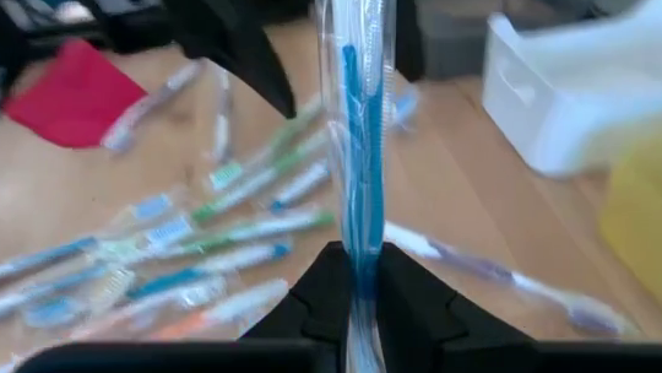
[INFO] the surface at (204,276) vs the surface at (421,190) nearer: surface at (204,276)
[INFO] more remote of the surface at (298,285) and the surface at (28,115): surface at (28,115)
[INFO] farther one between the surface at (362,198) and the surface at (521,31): surface at (521,31)
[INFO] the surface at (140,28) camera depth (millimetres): 193
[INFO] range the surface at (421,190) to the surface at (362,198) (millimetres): 247
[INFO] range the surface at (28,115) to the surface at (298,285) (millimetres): 509
